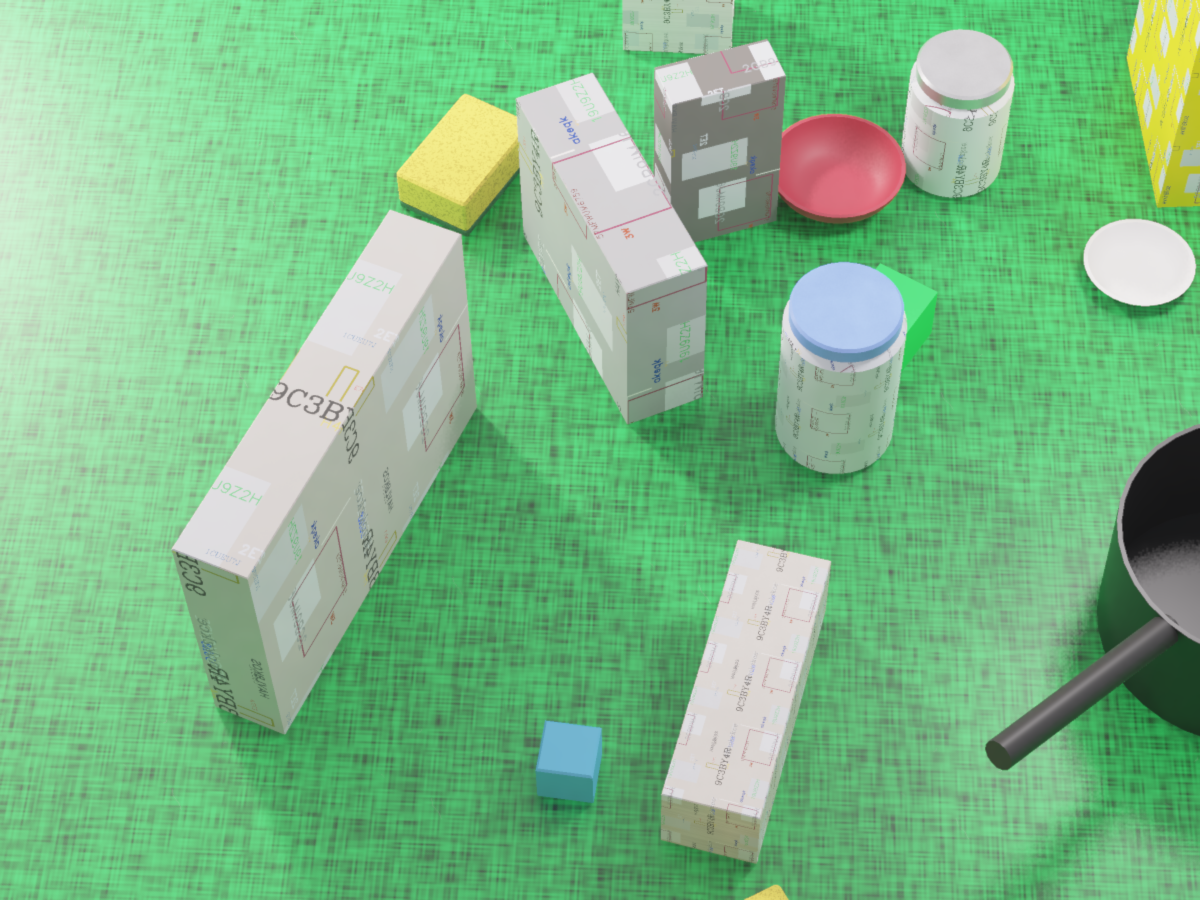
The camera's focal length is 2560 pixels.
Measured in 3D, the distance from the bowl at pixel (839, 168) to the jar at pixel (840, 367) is 0.33 metres.
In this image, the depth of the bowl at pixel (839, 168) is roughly 2.07 metres.
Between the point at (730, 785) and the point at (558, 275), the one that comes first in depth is the point at (730, 785).
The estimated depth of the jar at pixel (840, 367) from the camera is 1.79 metres.
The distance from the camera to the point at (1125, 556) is 1.72 metres.
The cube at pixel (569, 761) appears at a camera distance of 1.72 metres.
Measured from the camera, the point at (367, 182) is 2.07 metres away.
